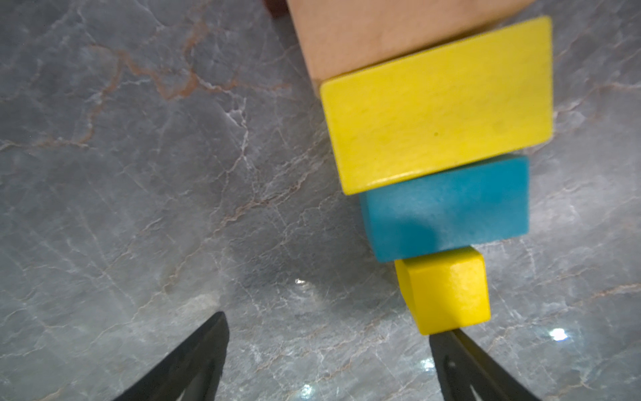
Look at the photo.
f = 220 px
Right now, the yellow cube near 441,280 is 5.1 centimetres from the gripper tips.
